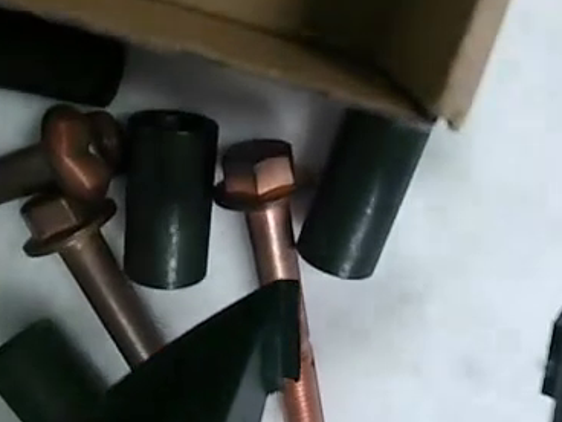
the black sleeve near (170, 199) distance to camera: 0.141 metres.
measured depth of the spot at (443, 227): 0.148 metres.
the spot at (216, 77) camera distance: 0.146 metres.
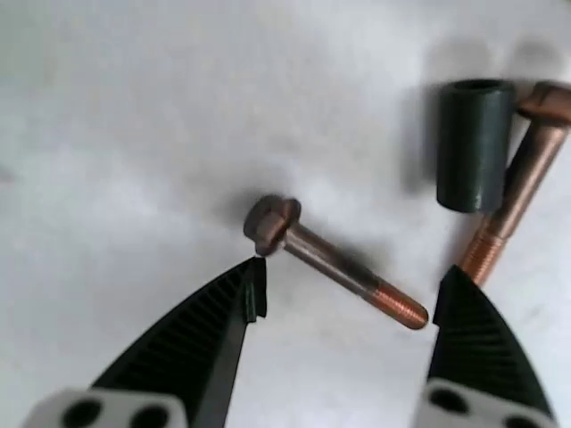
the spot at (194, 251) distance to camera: 0.141 metres.
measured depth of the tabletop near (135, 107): 0.123 metres.
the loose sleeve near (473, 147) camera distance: 0.112 metres.
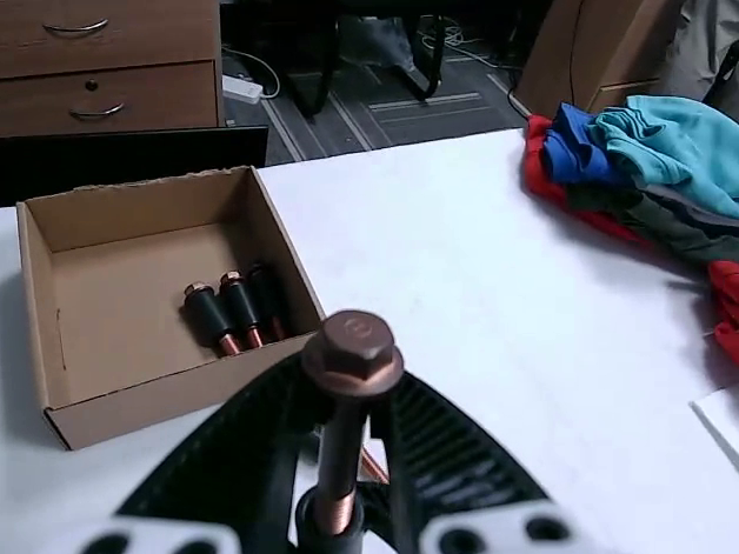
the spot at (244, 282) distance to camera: 0.360 metres.
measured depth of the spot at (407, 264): 0.421 metres.
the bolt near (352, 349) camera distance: 0.109 metres.
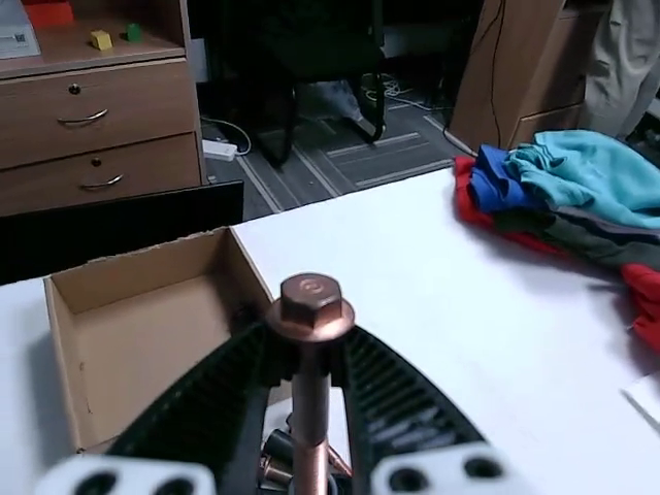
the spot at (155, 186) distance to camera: 1.244 metres.
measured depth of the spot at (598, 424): 0.358 metres.
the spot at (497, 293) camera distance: 0.450 metres.
